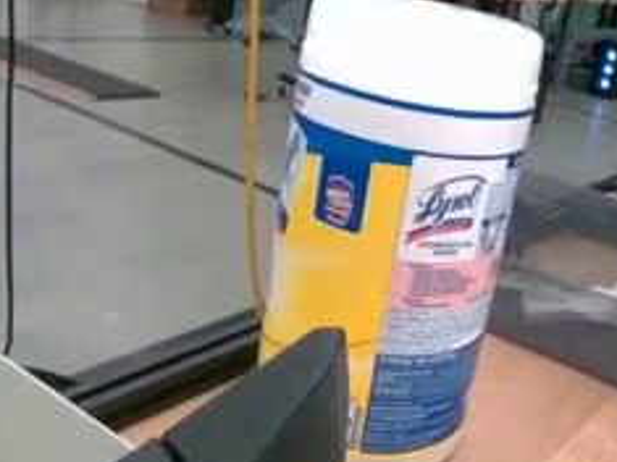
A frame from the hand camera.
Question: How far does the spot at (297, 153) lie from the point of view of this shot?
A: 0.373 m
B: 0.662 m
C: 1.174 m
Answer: A: 0.373 m

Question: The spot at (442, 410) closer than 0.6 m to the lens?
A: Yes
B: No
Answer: A: Yes

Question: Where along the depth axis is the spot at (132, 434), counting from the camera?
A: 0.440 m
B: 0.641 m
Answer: A: 0.440 m

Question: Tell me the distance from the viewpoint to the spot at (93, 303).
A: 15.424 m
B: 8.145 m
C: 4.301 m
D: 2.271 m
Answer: D: 2.271 m

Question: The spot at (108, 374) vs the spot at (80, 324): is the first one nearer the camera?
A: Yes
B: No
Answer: A: Yes

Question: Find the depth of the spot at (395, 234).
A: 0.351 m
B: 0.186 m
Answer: A: 0.351 m

